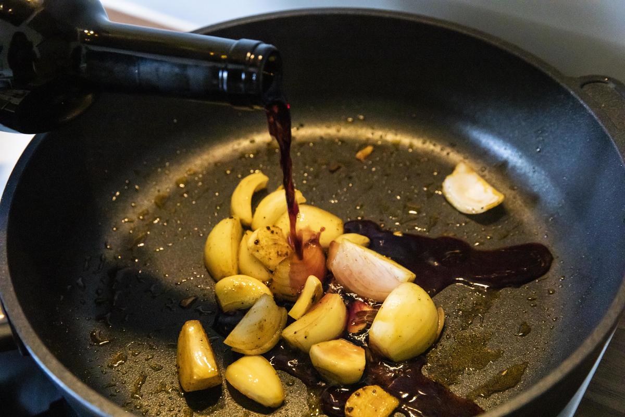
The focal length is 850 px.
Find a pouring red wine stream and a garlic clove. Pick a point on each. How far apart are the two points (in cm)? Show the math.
Pouring red wine stream: pixel (286, 162), depth ≈ 40.5 cm
Garlic clove: pixel (365, 270), depth ≈ 41.7 cm
Difference in the image plane ≈ 6.5 cm
Depth difference = 41.7 - 40.5 = 1.2 cm
Total distance = √(difference in the image plane² + depth difference²) = √(6.5² + 1.2²) = 6.6 cm
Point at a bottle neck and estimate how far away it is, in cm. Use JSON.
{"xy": [178, 63], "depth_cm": 35.1}
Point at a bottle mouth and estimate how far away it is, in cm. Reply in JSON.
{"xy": [271, 77], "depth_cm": 36.2}
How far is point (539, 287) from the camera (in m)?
0.426
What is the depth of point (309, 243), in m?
0.429
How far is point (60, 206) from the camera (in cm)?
44.6
